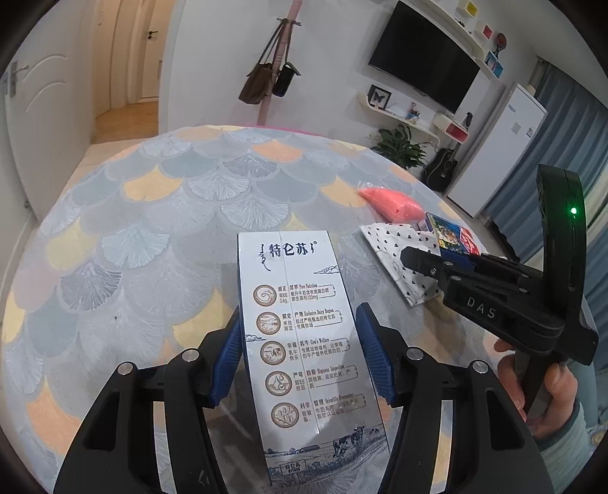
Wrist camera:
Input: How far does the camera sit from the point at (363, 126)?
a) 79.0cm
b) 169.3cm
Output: b
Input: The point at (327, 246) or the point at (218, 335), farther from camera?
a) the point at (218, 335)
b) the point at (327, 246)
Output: b
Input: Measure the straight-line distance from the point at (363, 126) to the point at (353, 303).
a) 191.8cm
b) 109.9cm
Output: a
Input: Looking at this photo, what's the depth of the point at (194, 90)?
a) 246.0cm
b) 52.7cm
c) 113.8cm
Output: c
